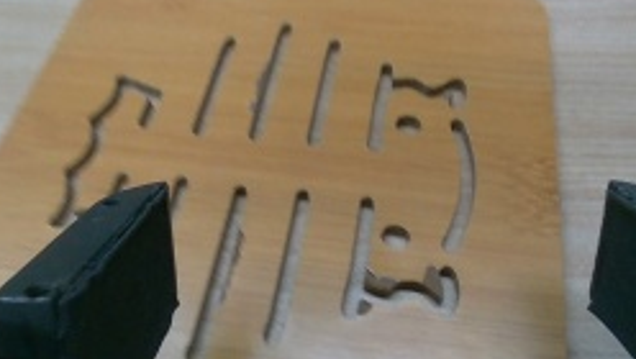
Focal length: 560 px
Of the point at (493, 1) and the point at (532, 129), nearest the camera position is the point at (532, 129).
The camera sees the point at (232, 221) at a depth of 133 mm.
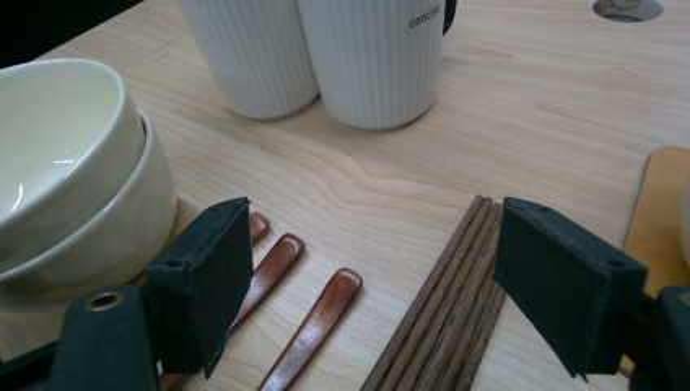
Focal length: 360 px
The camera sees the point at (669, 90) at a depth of 231 mm.
